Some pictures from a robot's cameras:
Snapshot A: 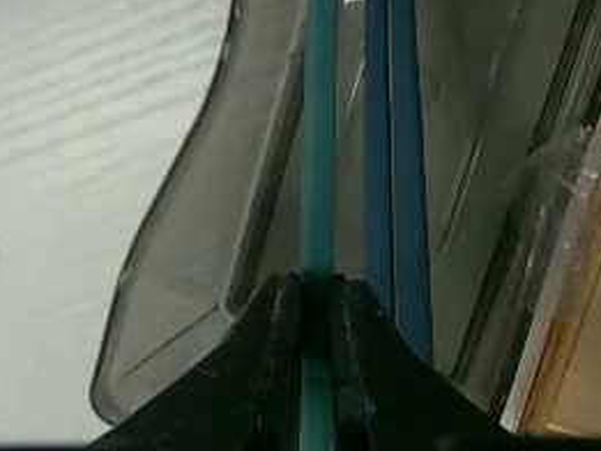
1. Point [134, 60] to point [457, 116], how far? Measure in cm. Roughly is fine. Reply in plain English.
9 cm or so.
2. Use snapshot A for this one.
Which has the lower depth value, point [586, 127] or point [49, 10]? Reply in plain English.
Point [586, 127] is in front.
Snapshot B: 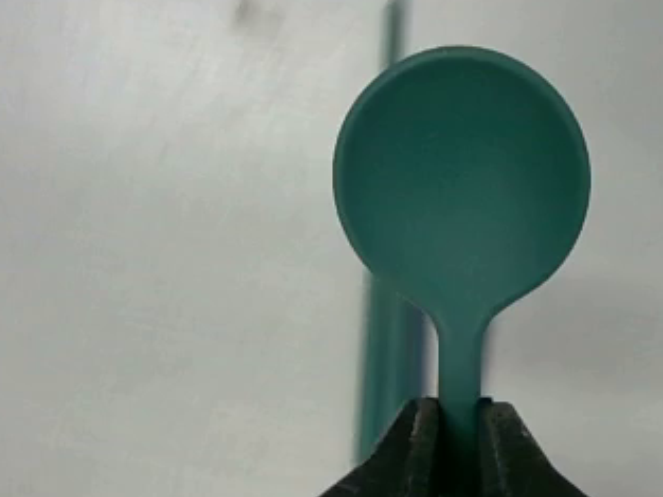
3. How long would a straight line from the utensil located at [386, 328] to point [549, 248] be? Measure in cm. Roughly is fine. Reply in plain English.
I get 11 cm.
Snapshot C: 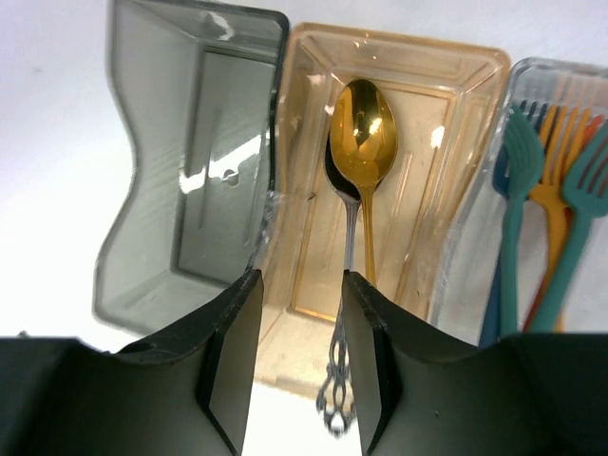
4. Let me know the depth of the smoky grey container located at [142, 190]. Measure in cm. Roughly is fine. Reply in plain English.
About 20 cm.
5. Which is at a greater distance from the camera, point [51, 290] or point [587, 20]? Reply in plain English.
The more distant is point [51, 290].
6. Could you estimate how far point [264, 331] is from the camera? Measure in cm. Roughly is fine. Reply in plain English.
Looks like 22 cm.
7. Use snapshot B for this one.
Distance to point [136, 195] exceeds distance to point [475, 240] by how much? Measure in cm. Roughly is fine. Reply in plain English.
Roughly 12 cm.
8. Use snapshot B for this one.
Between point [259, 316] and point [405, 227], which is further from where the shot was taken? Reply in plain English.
Point [259, 316], I'd say.
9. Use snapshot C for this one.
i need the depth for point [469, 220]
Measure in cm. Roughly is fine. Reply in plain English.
It's about 20 cm away.
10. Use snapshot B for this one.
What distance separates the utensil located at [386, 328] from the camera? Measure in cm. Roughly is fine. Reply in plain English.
The utensil located at [386, 328] sits about 24 cm away.
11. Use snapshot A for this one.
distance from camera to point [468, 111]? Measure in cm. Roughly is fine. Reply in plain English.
22 cm, roughly.
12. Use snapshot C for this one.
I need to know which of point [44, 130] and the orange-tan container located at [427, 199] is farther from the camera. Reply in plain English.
It's point [44, 130].
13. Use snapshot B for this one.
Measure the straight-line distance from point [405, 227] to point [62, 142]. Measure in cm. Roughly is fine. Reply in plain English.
Best guess: 15 cm.
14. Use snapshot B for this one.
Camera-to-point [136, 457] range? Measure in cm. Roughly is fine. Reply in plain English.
About 25 cm.
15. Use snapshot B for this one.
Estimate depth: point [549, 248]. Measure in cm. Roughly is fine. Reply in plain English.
13 cm or so.
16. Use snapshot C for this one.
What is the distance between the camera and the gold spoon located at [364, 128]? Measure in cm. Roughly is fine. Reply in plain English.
Maybe 18 cm.
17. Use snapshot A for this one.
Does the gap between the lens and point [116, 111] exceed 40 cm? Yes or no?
no
